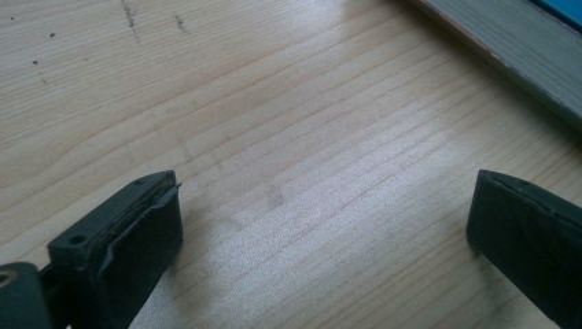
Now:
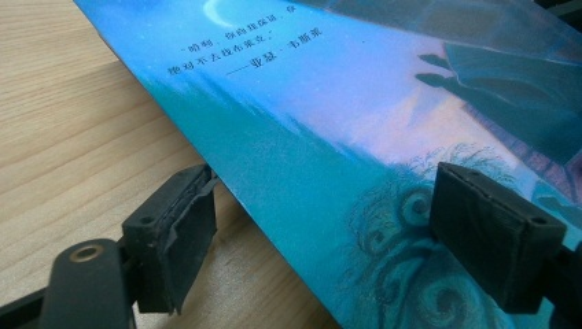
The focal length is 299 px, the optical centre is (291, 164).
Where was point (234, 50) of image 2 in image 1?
out of view
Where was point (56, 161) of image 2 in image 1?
[313, 49]
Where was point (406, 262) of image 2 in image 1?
out of view
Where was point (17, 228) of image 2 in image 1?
[296, 95]
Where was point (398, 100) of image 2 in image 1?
out of view
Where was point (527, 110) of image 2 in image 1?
out of view
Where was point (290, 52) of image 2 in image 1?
out of view
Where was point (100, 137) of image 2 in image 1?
[343, 33]
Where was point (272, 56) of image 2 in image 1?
out of view
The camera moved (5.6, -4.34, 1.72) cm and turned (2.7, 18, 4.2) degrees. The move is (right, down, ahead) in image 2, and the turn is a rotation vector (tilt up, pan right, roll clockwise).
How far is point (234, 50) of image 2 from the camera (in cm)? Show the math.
In image 1: out of view, so can't triangulate
Depth by eye ~ 11.6 cm
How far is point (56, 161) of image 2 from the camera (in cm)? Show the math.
In image 1: (313, 49)
Lens distortion: small
With the camera's turn undone = (313, 49) rotated by (-2.7, -18, -4.2) degrees = (210, 64)
Disparity in x = 210 - 56 = 154 px
Pixels from centre = 210 - 291 = -81 px
Depth = (focal length * move right - pixels from centre * move ahead) / disparity = (299 * 5.6 - (-81) * 1.72) / 154 = (1674.4 - (-139.32)) / 154 = 1813.72 / 154 = 11.8 cm
